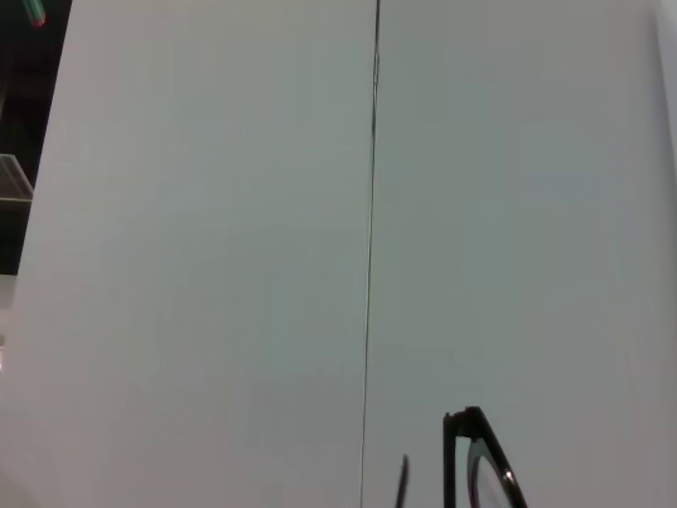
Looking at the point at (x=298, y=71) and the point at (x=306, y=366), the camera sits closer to the point at (x=306, y=366).
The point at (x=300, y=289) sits 0.83 m from the camera.
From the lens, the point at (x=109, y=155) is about 0.88 m away.
